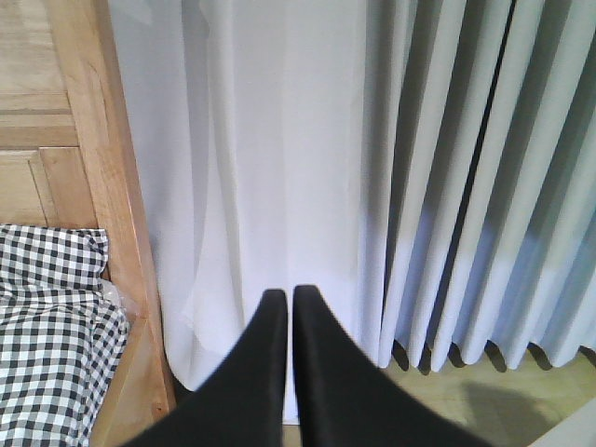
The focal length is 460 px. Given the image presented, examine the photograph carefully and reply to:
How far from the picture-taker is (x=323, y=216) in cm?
88.9

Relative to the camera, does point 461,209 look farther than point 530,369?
No

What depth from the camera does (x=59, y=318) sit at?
0.661 meters

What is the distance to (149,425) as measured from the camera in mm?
1009

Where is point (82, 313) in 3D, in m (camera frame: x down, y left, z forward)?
(0.166, 0.314, 0.704)

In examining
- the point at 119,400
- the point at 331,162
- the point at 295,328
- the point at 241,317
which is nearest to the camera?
the point at 295,328

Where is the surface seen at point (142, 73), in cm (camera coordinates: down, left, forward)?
(-22.5, 25.3, 79.6)

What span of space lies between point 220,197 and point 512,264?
2.335ft

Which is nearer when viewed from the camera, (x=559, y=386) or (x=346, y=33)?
(x=346, y=33)

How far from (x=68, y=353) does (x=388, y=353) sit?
848mm

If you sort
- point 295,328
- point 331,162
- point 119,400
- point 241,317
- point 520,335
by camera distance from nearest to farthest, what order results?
point 295,328
point 119,400
point 331,162
point 241,317
point 520,335

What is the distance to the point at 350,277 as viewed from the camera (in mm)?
940

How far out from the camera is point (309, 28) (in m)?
0.756

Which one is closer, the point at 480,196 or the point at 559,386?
the point at 480,196

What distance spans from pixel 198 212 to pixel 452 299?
64.9 centimetres

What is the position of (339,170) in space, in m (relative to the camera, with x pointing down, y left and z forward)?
(-0.061, -0.092, 0.852)

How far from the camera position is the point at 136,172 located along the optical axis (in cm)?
78.5

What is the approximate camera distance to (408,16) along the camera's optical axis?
805 mm

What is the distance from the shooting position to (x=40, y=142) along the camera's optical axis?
711mm

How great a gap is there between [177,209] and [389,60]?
486 millimetres

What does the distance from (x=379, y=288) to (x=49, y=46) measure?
2.722 ft

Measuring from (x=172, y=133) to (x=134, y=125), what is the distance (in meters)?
0.067

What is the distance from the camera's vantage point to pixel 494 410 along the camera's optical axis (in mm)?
1178
